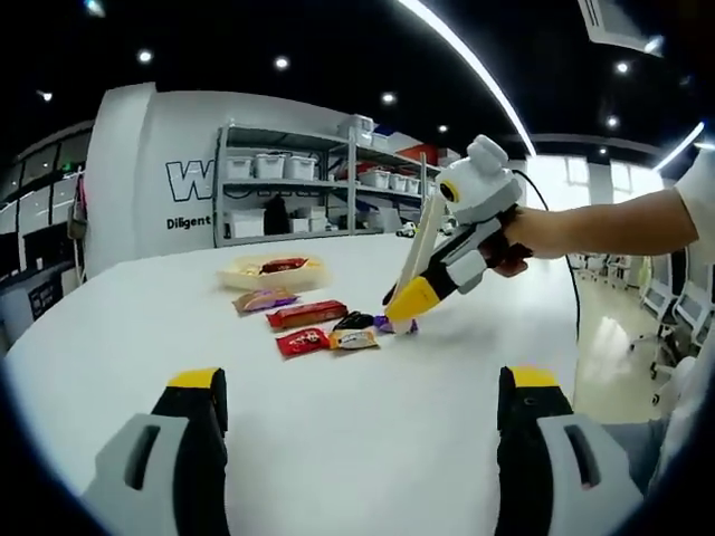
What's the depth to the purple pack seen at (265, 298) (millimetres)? 278 millimetres.
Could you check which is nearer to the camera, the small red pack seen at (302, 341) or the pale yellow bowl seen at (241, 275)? The small red pack.
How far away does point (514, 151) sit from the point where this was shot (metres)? 4.124 metres.
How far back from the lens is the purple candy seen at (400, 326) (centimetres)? 21.5 centimetres.
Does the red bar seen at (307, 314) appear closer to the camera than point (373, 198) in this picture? Yes.
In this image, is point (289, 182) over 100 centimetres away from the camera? Yes.
